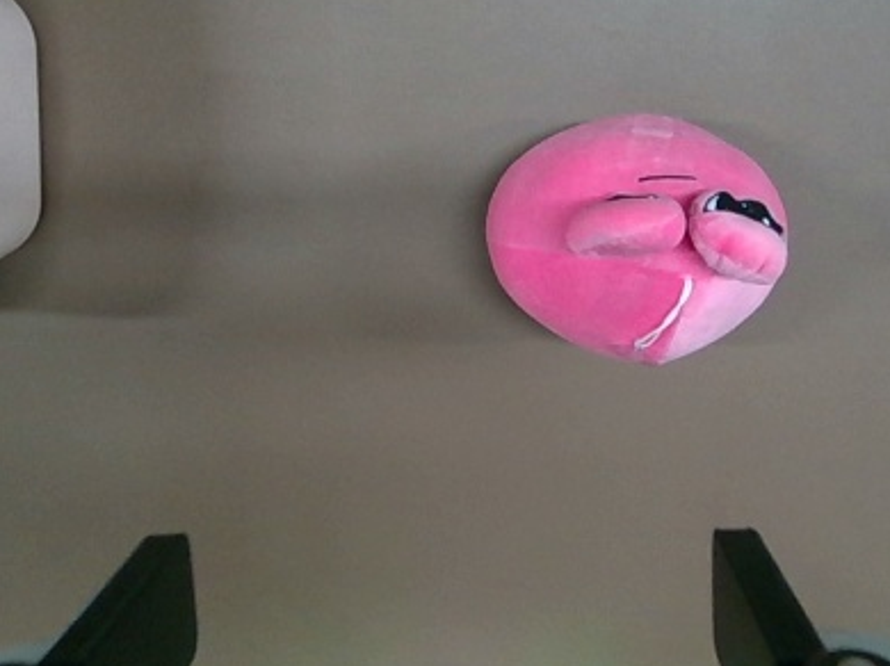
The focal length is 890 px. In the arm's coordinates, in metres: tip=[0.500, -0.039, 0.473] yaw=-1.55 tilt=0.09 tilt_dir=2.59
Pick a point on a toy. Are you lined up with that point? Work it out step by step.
Toy: pixel (642, 238)
Where the gripper would land: (517, 205)
Offset right in the picture ~ 0.066 m
Offset up in the picture ~ 0.000 m
Picture right, in the arm's axes = (cos(yaw), sin(yaw)) = (cos(-1.55), sin(-1.55)) = (0.021, -1.000)
Picture up, in the arm's axes = (-sin(yaw), cos(yaw)) = (1.000, 0.021)
Move = offset right * picture right + offset up * picture up = 0.066 * (0.021, -1.000) + 0.000 * (1.000, 0.021) = (0.001, -0.066) m
Target = tip + move = (0.500, -0.039) + (0.001, -0.066) = (0.501, -0.105) m
Length of the move = sqrt(0.001**2 + (-0.066)**2) = 0.066 m
Lined up (within 0.02 m)? 0.066 >= 0.02, so no
